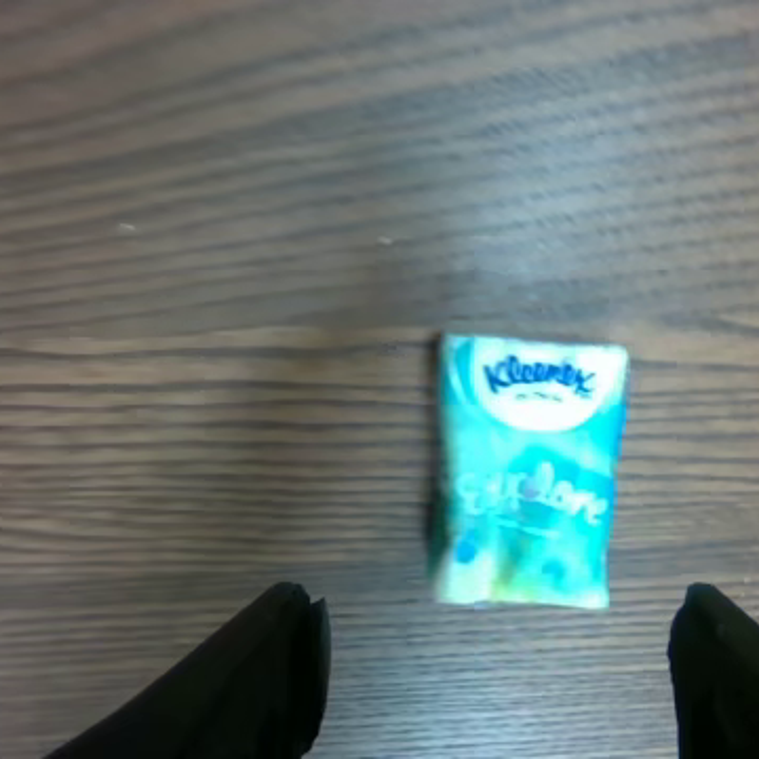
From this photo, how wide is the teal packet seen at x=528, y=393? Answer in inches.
1.8
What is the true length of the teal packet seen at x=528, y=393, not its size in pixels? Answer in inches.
2.8
